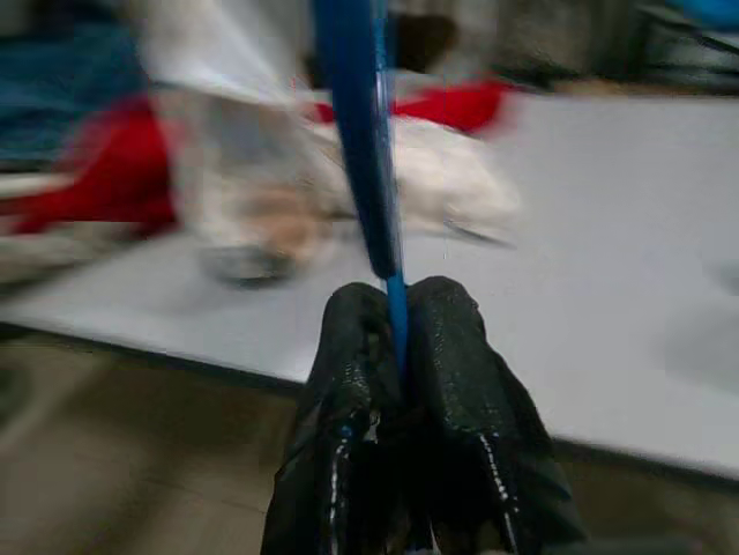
<question>How far is the spot at (x=46, y=515) from where the picture was taken? No need to be exact. Spell it out.</question>
<answer>Eight hundred twenty-five millimetres</answer>
<question>What's the straight distance from the spot at (x=46, y=515) over to the spot at (x=473, y=364)? No need to be exact. Spell it out.</question>
<answer>One thousand fifty-nine millimetres</answer>
<question>What's the depth of the spot at (x=529, y=408) in this frame? No need to be exact. Spell it out.</question>
<answer>Sixty-four millimetres</answer>
<question>The spot at (x=669, y=384) and the spot at (x=404, y=345): which one is nearer to the camera?</question>
<answer>The spot at (x=404, y=345)</answer>
<question>Checking: how far is the spot at (x=669, y=384) from the spot at (x=529, y=408)? No need to be exact. Spell it out.</question>
<answer>Two hundred nineteen millimetres</answer>
<question>How much farther than the spot at (x=473, y=364) is the spot at (x=233, y=108) from the camera? No need to be exact. Spell it out.</question>
<answer>Two hundred millimetres</answer>
